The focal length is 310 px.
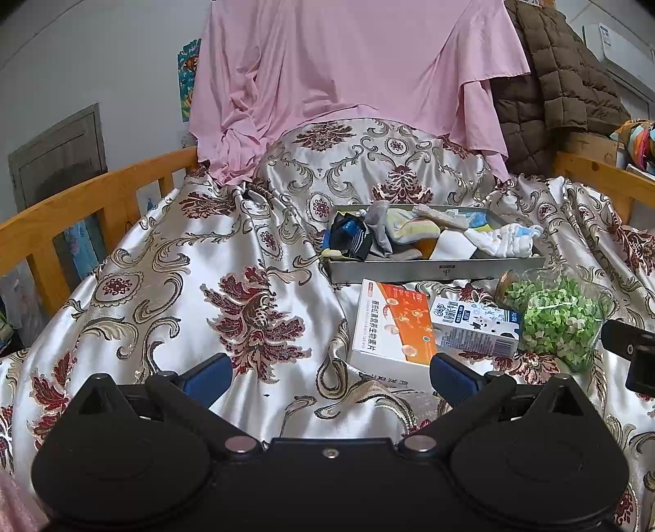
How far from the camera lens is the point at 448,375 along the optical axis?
12.3 cm

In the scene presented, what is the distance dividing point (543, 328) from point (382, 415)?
0.745ft

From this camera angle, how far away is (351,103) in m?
0.897

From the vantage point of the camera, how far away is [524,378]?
0.845 ft

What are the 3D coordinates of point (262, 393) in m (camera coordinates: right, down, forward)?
(-0.057, 0.092, 0.240)

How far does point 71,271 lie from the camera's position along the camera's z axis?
3.748ft

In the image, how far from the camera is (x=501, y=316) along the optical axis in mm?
310

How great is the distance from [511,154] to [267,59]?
89.2 cm

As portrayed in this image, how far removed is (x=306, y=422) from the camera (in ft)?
0.565

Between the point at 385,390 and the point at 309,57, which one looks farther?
the point at 309,57

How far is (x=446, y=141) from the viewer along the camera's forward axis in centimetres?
74.2

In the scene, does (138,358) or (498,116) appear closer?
(138,358)

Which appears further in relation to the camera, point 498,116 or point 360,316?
point 498,116

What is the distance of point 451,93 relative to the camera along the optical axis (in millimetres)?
868

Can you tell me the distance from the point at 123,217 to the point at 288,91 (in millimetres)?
785

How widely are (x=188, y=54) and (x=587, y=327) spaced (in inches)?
56.78

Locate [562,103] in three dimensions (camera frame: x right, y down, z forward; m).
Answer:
(0.611, -0.476, 0.531)

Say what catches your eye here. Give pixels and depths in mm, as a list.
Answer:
- floral satin bedspread (163, 287): 275 mm
- tray (436, 272): 407 mm
